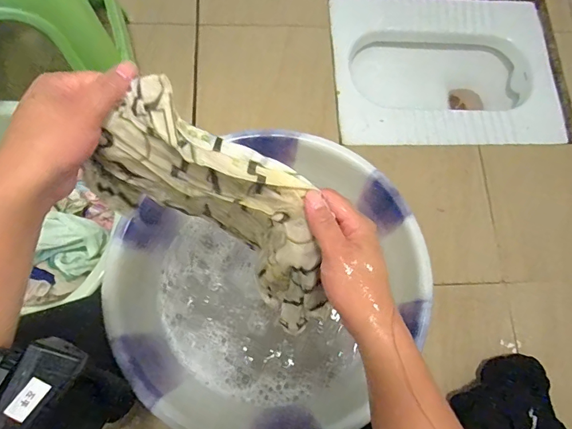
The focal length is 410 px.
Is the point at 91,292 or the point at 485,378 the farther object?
the point at 485,378

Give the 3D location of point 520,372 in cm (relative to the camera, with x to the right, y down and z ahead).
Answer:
(38.8, 26.2, 65.6)

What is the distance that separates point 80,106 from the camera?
0.881ft

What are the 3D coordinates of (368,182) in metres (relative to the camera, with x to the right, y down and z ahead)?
(0.131, -0.050, 0.645)

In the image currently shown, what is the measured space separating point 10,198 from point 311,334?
0.516 meters

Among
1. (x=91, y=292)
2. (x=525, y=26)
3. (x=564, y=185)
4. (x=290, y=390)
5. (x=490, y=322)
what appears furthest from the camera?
(x=525, y=26)

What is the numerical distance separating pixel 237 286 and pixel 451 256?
0.401 m

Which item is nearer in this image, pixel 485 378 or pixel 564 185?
pixel 485 378

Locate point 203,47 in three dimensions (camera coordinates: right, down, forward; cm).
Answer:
(-17.4, -35.4, 88.3)

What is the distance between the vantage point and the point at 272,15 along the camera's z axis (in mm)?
908

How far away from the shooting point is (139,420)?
650 millimetres

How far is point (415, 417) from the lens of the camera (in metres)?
0.240

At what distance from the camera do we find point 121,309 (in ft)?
1.899

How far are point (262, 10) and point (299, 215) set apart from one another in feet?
2.468

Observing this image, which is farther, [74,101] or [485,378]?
[485,378]

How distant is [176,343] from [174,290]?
0.086 metres

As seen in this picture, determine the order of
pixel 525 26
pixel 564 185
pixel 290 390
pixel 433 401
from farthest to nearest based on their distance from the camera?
pixel 525 26
pixel 564 185
pixel 290 390
pixel 433 401

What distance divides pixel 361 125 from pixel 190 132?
0.639m

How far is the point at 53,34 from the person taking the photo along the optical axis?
612mm

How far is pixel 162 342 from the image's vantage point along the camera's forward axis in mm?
631

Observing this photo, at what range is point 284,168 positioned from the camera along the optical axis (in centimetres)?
30.0

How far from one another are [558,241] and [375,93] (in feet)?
1.814

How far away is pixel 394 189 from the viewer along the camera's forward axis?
62.9 cm
